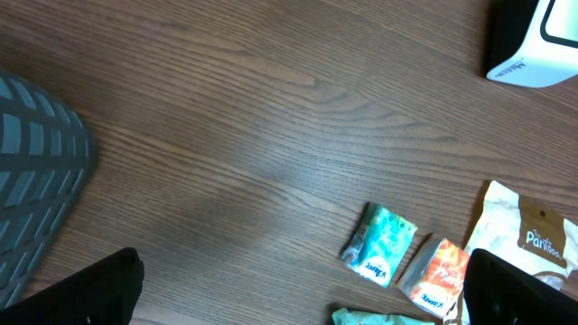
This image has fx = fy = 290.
Q: what's the real distance pixel (125, 72) to pixel (332, 138)
Answer in centimeters. Number only.
A: 22.8
Q: What's the depth of pixel (117, 158) in this frame in centimeters? Number only.
A: 29.6
Q: Please report the distance between the lens and pixel (87, 35). Answer in centimeters. Number only.
A: 29.5
Q: Would you say pixel (419, 119) sits under 50 cm away from the camera? Return a boolean.
A: true
Q: Find the distance between pixel (332, 138) and the camera. Answer in centimeters. Number only.
A: 32.8
Q: Estimate depth: pixel (125, 72). Answer in centimeters. Number only.
A: 30.0
Q: need distance pixel (287, 125) to pixel (87, 35)
Answer in centimeters. Number only.
A: 22.4
